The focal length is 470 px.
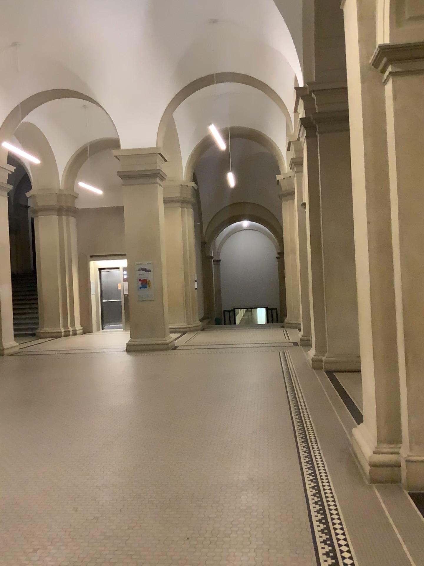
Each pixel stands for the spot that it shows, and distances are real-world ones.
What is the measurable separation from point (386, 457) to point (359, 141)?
7.98 feet

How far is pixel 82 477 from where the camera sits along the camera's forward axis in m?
3.80

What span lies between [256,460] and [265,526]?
1.04 m

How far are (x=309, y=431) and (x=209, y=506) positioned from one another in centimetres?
165

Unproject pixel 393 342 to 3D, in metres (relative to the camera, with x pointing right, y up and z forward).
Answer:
(1.40, -0.51, 3.60)

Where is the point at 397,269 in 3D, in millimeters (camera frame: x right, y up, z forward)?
(1399, 53, 3516)

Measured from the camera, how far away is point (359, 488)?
3.38 meters

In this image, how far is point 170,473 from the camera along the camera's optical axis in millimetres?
3812

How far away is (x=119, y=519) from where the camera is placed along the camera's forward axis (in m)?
3.12

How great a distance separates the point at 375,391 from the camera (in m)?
3.63

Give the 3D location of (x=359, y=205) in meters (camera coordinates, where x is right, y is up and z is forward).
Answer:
(1.17, 0.56, 3.68)

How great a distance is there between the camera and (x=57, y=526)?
306 centimetres

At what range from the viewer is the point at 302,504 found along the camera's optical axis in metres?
3.19

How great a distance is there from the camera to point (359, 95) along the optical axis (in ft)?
12.1

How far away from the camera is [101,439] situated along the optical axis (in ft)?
15.3
